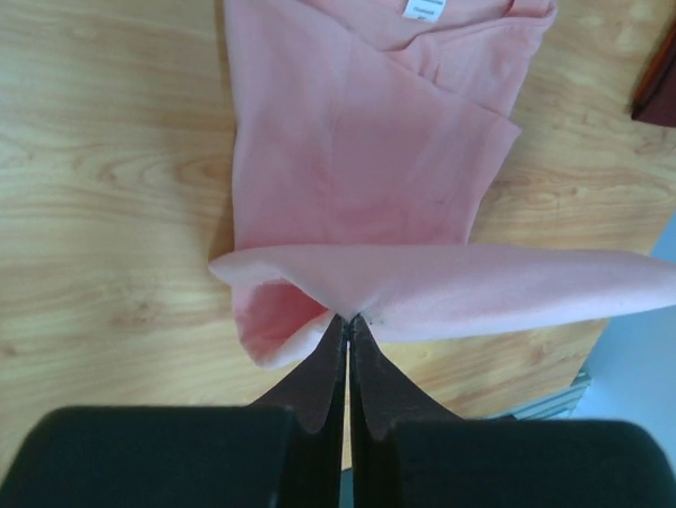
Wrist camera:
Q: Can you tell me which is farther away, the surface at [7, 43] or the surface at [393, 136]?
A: The surface at [393, 136]
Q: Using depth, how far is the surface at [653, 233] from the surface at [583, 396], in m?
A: ~0.357 metres
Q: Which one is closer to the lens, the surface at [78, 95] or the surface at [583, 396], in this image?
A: The surface at [78, 95]
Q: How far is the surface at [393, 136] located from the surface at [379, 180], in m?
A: ~0.034 metres
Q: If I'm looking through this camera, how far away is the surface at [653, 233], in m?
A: ~0.616 metres
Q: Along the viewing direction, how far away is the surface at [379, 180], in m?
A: ~0.335 metres
